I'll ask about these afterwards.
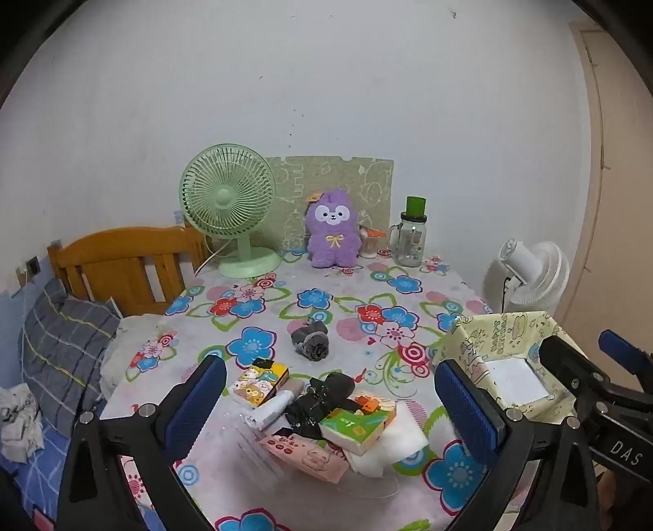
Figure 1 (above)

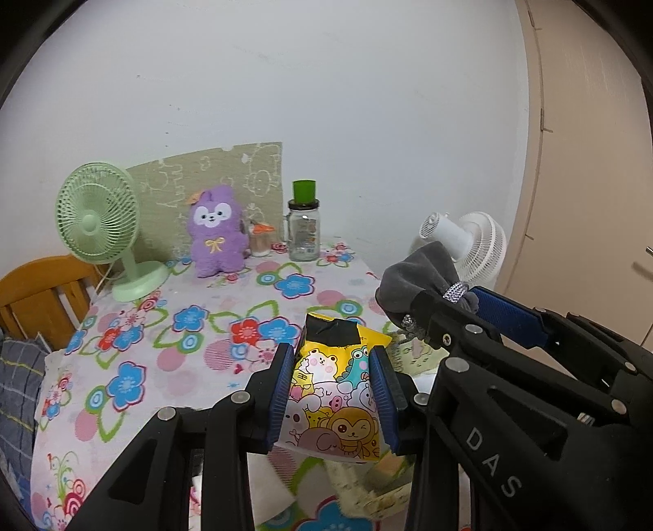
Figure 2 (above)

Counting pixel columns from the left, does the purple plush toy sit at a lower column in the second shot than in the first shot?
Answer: yes
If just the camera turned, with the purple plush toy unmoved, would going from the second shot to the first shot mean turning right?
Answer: no
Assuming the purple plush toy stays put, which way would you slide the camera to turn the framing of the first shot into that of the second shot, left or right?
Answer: right
